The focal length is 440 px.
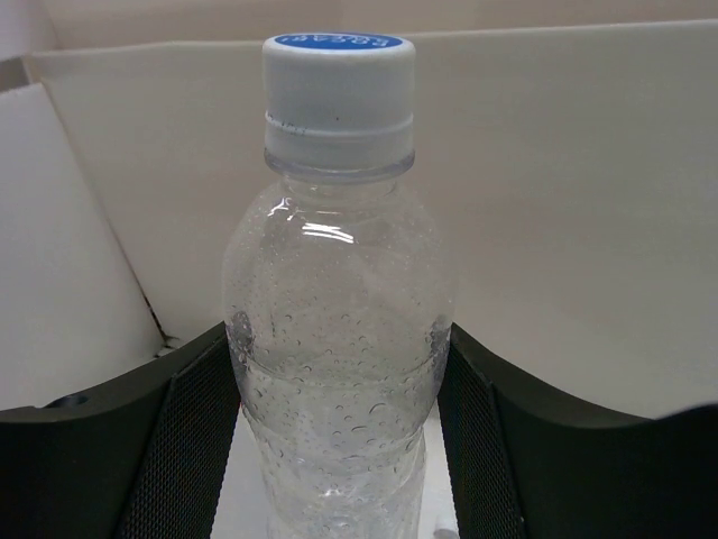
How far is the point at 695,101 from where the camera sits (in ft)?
1.175

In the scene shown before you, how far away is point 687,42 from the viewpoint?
33.9 cm

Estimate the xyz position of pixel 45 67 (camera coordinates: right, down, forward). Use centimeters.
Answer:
(-44.9, -29.8, 62.1)

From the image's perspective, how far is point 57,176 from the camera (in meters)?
0.685

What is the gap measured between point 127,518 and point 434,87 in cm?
43.8

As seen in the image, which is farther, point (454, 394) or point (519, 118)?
point (519, 118)

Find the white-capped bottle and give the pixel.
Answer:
(337, 337)

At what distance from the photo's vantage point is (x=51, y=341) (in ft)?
2.389

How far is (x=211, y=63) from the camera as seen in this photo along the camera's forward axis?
0.510 meters

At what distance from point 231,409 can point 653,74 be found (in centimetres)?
41.6

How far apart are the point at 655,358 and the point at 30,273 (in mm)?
886

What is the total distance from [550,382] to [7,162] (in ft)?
2.711

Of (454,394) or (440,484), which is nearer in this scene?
(454,394)

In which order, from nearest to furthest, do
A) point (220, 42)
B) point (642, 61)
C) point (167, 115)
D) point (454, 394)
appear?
point (454, 394) → point (642, 61) → point (220, 42) → point (167, 115)

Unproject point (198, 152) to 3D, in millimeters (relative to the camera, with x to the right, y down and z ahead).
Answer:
(-221, -170, 599)

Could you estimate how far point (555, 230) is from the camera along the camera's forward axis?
1.548 feet

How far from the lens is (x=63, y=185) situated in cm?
69.7

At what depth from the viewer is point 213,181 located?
62.1cm
